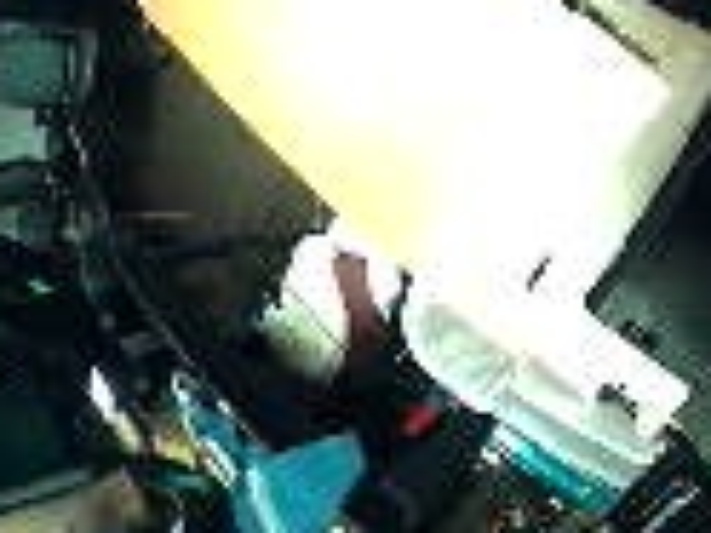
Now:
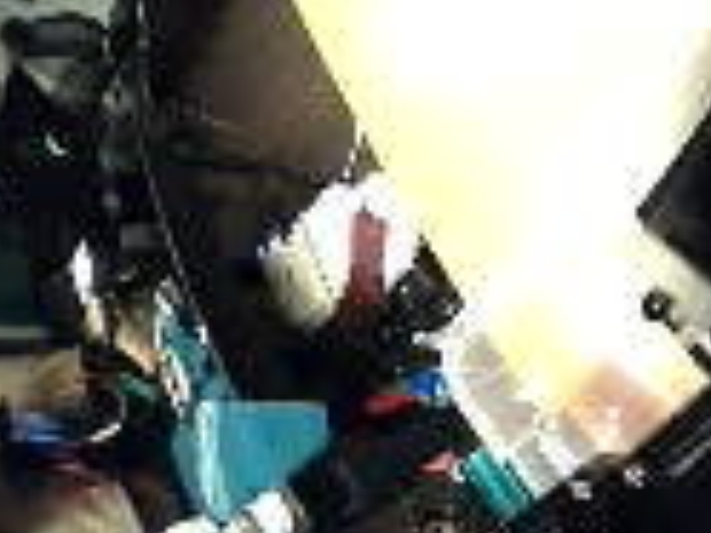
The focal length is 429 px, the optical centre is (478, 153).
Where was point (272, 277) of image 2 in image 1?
[276, 341]
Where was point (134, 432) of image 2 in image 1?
[198, 524]
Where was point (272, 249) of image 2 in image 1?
[266, 315]
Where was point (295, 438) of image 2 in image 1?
[336, 472]
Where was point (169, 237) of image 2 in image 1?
[169, 334]
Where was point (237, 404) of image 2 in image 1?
[276, 458]
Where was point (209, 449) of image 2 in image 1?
[267, 510]
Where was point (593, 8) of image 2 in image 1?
[462, 5]
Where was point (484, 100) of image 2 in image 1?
[397, 116]
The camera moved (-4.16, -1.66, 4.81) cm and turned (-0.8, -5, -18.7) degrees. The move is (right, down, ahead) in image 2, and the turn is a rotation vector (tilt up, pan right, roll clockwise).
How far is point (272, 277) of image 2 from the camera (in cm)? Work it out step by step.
Match in image 1: (276, 341)
Lens distortion: too large to triangulate
Depth by eye ≈ 118.5 cm
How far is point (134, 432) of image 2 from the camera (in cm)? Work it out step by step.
Match in image 1: (198, 524)
Lens distortion: too large to triangulate
Depth by eye ≈ 54.3 cm
